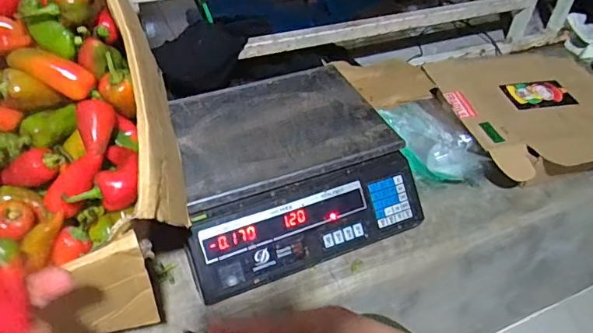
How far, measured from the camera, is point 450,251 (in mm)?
727

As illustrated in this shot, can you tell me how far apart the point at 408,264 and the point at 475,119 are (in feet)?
1.007

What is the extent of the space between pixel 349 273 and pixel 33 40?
471mm

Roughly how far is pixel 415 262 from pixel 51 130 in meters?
0.504

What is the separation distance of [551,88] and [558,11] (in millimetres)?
367

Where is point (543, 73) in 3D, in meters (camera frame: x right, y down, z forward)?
(0.556, -0.209, 1.070)

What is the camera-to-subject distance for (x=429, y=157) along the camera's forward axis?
2.558 feet

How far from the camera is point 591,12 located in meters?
1.245

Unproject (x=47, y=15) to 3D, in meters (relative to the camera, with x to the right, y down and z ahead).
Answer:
(-0.245, -0.148, 0.468)

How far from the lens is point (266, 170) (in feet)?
2.108

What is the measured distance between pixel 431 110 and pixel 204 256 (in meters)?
0.511

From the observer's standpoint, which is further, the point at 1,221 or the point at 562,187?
the point at 562,187

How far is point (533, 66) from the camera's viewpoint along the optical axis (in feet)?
3.562

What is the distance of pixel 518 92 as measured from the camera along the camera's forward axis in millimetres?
906

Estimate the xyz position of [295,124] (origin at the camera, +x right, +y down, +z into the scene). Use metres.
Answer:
(-0.002, -0.064, 0.720)

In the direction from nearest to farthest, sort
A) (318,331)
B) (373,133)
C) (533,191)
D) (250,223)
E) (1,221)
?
(318,331), (1,221), (250,223), (373,133), (533,191)

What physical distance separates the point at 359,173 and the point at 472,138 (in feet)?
0.832

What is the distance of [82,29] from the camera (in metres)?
0.485

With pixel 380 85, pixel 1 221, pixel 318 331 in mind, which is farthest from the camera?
pixel 380 85

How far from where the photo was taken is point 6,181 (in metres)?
0.476

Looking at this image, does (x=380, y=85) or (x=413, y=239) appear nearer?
(x=413, y=239)

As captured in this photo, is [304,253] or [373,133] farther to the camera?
[373,133]

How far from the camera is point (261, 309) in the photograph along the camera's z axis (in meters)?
0.605
